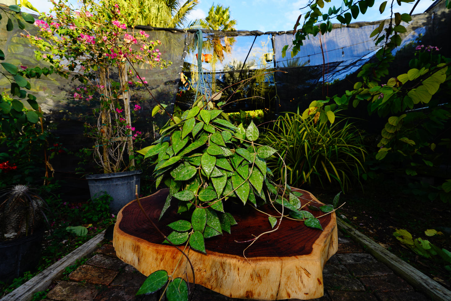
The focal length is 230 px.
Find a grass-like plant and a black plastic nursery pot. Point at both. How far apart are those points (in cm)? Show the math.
Grass-like plant: at (316, 151), depth ≈ 173.0 cm
Black plastic nursery pot: at (115, 187), depth ≈ 159.3 cm
Gap across the image ≈ 144.2 cm
Depth gap = 173.0 − 159.3 = 13.7 cm
Distance = √(gap across the image² + depth gap²) = √(144.2² + 13.7²) = 144.8 cm
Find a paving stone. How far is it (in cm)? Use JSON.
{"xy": [386, 283], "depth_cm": 90.2}
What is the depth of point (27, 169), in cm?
150.2
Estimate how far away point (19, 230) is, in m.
1.007
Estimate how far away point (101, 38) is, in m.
1.559
